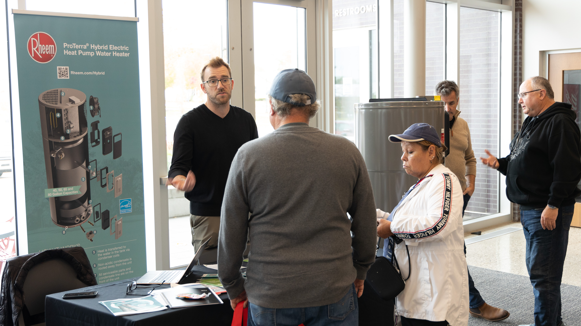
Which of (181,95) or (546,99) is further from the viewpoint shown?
(181,95)

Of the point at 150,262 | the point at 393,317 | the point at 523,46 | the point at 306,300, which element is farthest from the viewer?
the point at 523,46

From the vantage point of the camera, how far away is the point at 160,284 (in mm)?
2076

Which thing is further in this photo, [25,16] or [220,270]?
[25,16]

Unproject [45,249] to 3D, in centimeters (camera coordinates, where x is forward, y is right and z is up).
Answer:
(297, -156, -55)

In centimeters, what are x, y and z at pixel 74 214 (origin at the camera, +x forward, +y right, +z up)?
(304, -141, -34)

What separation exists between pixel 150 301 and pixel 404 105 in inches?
84.1

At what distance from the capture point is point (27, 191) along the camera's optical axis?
2869 mm

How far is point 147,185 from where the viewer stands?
3.70m

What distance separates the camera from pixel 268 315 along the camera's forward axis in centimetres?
151

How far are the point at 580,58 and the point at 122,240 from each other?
598 centimetres

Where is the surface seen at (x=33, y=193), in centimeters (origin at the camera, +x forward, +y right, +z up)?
(288, -159, -19)

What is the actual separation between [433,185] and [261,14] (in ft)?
9.62

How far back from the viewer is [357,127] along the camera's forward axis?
341 cm

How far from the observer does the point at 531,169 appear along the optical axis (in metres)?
2.88

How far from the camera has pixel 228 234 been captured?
1.52 metres

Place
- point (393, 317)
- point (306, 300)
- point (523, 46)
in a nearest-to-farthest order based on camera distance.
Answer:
point (306, 300) < point (393, 317) < point (523, 46)

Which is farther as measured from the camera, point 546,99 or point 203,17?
point 203,17

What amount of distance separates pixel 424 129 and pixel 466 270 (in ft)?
2.04

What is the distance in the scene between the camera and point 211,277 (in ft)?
7.07

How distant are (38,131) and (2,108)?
0.56m

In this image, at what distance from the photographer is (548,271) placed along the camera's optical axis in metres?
2.82

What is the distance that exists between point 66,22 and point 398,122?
2.28 meters
